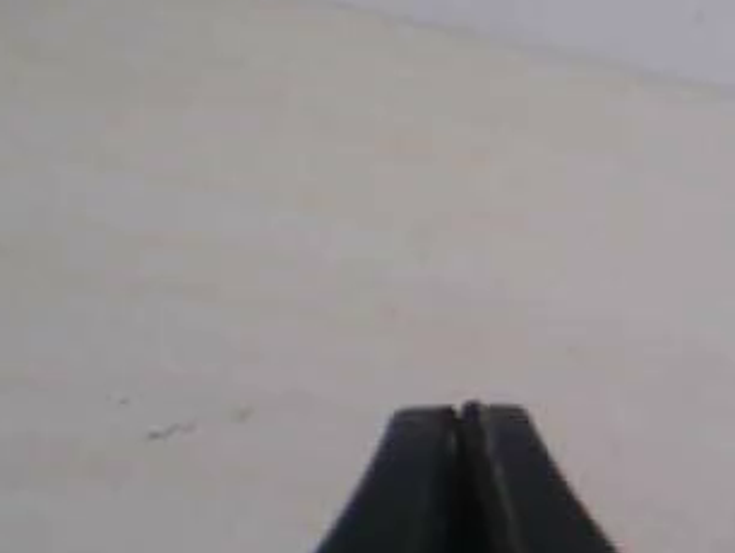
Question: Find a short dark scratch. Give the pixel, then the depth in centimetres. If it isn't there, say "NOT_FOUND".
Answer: (176, 429), 38.4 cm

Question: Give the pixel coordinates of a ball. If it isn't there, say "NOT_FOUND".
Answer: NOT_FOUND

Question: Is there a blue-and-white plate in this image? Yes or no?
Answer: no

